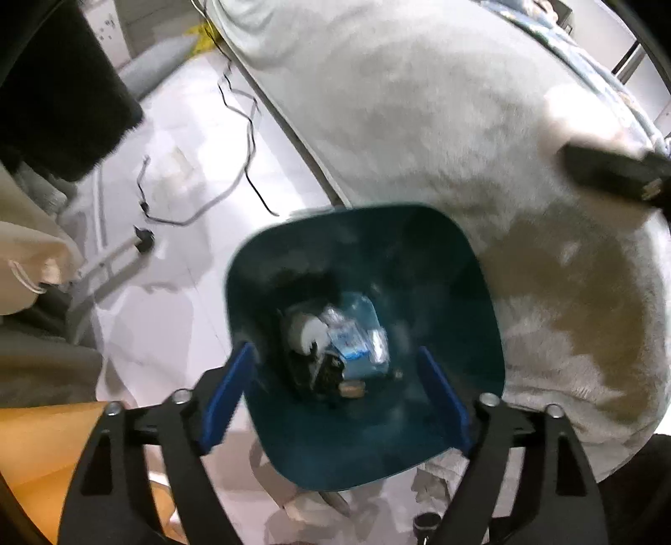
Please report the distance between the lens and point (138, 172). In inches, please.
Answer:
19.6 inches, roughly.
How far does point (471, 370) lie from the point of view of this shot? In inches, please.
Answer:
Approximately 9.5 inches.
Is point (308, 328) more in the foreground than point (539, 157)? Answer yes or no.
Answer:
No
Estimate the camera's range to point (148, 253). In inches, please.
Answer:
About 17.7 inches from the camera.
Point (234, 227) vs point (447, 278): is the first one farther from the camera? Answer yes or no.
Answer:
Yes
